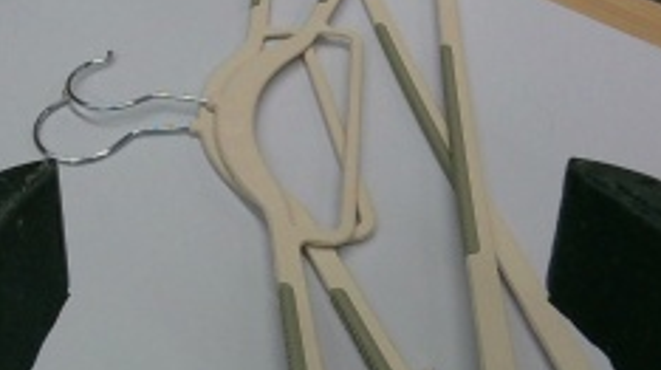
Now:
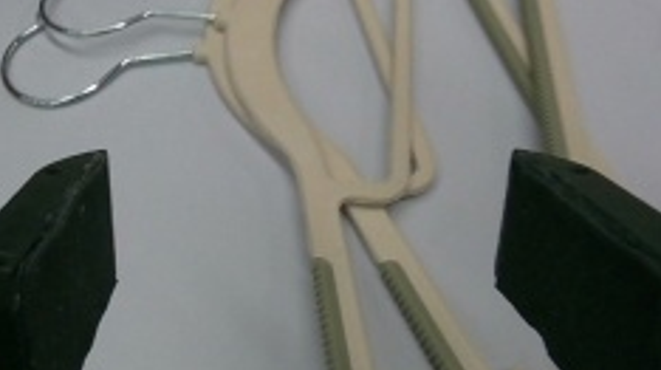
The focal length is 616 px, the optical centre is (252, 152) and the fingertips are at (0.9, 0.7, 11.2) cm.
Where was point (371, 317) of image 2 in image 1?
[321, 329]
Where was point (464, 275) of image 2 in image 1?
[394, 301]
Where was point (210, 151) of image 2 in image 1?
[200, 202]
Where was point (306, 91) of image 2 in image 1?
[277, 160]
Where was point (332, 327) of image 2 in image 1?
[291, 332]
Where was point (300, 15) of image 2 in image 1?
[275, 102]
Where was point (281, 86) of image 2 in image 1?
[257, 155]
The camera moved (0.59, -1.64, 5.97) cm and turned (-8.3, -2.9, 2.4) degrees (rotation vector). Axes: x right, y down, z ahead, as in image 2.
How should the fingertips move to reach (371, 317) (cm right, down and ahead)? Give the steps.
Same point in image 1: (321, 329)
Lens distortion: small
Without the rotation = (321, 329) rotated by (8.3, 2.9, -2.4) degrees = (356, 233)
Disparity in y = 233 - 317 = -84 px
Pixels from centre = 233 - 152 = 81 px
Depth = (focal length × move down - pixels from centre × move ahead) / disparity = (616 × (-1.64) - 81 × 5.97) / (-84) = (-1010.24 - 483.57) / (-84) = -1493.81 / (-84) = 17.8 cm
Right of the camera = (x - centre x) × depth / focal length = (371 - 252) × 17.8 / 616 = 3.4 cm
Down from the camera = (y - centre y) × depth / focal length = (317 - 152) × 17.8 / 616 = 4.8 cm
Offset = (right, down, depth) - fingertips = (3.4, 4.8, 17.8) - (0.9, 0.7, 11.2) = (2.5, 4.1, 6.6) cm
Between the fingers? no
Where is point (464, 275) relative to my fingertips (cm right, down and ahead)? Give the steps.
Same point in image 1: (394, 301)
Lens distortion: small
Without the rotation = (394, 301) rotated by (8.3, 2.9, -2.4) degrees = (428, 204)
Disparity in y = 204 - 275 = -71 px
Pixels from centre = 204 - 152 = 52 px
Depth = (focal length × move down - pixels from centre × move ahead) / disparity = (616 × (-1.64) - 52 × 5.97) / (-71) = (-1010.24 - 310.44) / (-71) = -1320.68 / (-71) = 18.6 cm
Right of the camera = (x - centre x) × depth / focal length = (464 - 252) × 18.6 / 616 = 6.4 cm
Down from the camera = (y - centre y) × depth / focal length = (275 - 152) × 18.6 / 616 = 3.7 cm
Offset = (right, down, depth) - fingertips = (6.4, 3.7, 18.6) - (0.9, 0.7, 11.2) = (5.5, 3.0, 7.4) cm
Between the fingers? no
